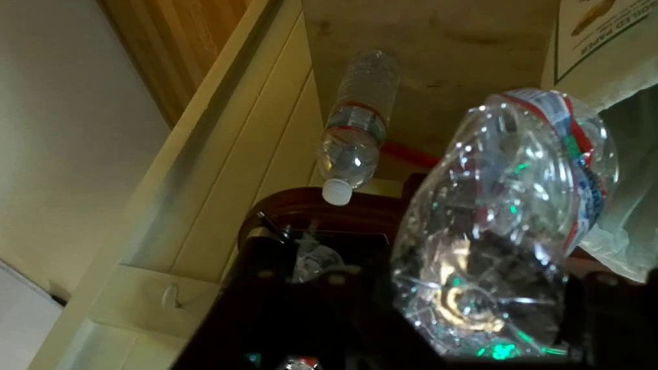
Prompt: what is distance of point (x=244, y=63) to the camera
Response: 105.0 centimetres.

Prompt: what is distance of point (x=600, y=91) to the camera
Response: 27.9 centimetres.

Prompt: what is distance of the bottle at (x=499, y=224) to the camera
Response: 13.8 centimetres.

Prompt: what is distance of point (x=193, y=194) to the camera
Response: 83.7 centimetres.

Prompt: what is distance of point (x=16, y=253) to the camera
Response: 161.0 centimetres.

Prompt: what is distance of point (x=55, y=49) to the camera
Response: 163.1 centimetres.

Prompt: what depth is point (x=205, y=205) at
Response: 82.0 centimetres.

